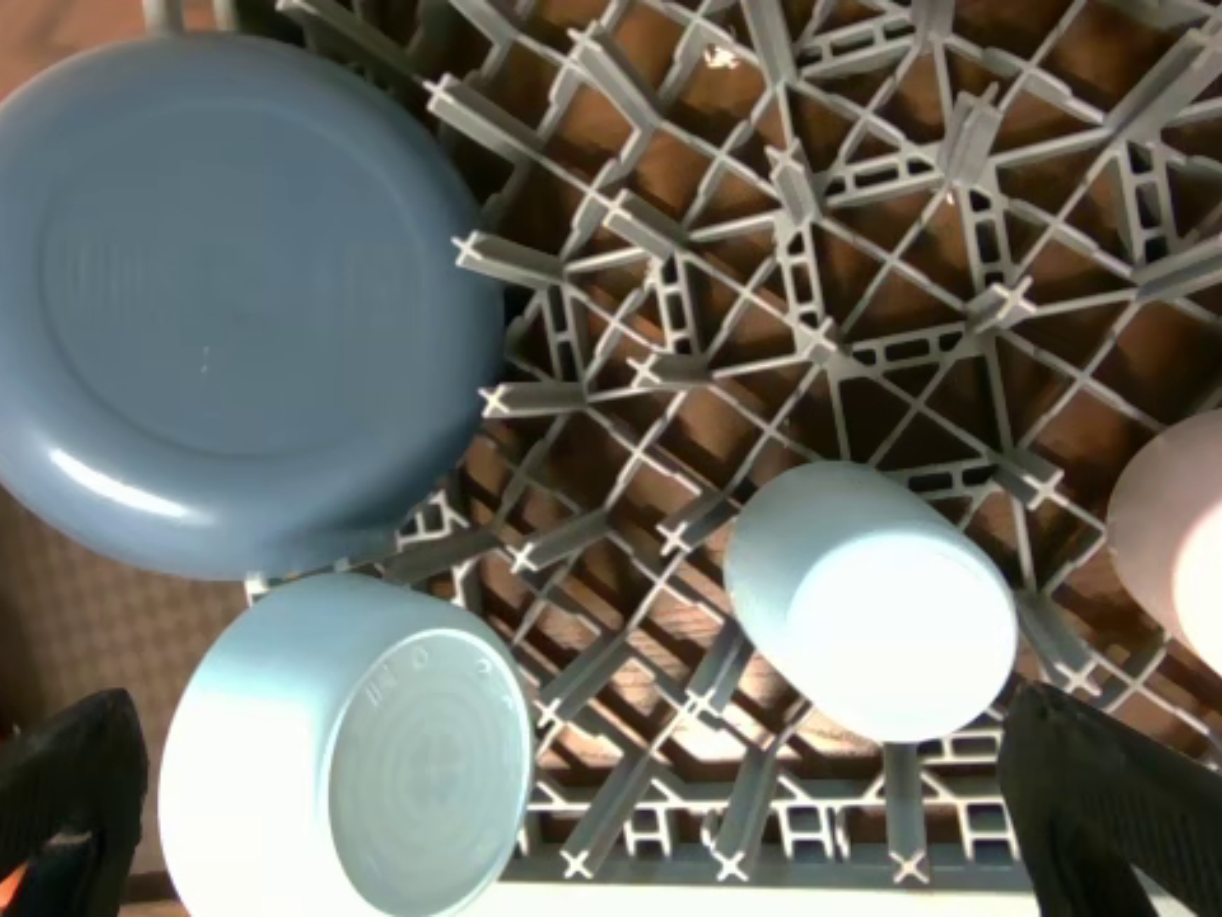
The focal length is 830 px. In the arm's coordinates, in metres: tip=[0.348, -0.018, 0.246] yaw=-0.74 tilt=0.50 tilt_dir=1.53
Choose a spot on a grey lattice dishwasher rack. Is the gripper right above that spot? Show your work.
Grey lattice dishwasher rack: at (1174, 220)
Spot straight below the gripper: (762, 547)
Gap right in the image: about 0.126 m
Gap up in the image: about 0.105 m
Image right, in the arm's axes = (cos(yaw), sin(yaw)) = (cos(-0.74), sin(-0.74)) = (0.738, -0.674)
Image up, in the arm's axes = (-sin(yaw), cos(yaw)) = (0.674, 0.738)
Move = gap right * image right + gap up * image up = 0.126 * (0.738, -0.674) + 0.105 * (0.674, 0.738) = (0.164, -0.007) m
Target = tip + move = (0.348, -0.018) + (0.164, -0.007) = (0.512, -0.025) m
Length of the move = sqrt(0.164^2 + (-0.007)^2) = 0.164 m
Lined up (within 0.02 m)? 0.164 >= 0.02, so no
